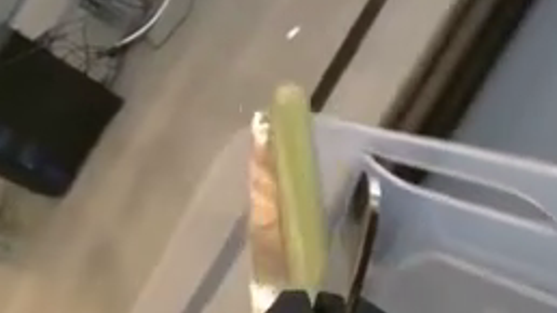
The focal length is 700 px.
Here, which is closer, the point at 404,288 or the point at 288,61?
the point at 404,288

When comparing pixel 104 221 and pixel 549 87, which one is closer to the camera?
pixel 549 87

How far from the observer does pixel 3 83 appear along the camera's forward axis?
2774 millimetres

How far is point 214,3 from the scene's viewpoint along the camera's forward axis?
2838mm

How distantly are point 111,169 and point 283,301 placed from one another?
2.79 metres

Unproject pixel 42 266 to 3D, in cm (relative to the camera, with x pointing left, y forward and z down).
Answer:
(98.5, 284.2, 45.9)

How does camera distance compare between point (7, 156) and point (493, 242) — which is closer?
point (493, 242)

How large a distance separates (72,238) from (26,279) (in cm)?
34.4

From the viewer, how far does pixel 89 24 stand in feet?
11.19

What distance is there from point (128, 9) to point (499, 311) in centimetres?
333.3

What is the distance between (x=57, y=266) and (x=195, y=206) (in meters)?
0.87

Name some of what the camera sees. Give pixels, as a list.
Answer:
- pale-green-handled knife (290,203)

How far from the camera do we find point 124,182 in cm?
265.5

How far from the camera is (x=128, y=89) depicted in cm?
305.0

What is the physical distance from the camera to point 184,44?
2.85 meters

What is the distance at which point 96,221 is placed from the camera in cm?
267.4

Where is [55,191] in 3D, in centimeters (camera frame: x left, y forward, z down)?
(98.2, 302.2, 15.4)

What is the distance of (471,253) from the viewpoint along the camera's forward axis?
23.8 centimetres
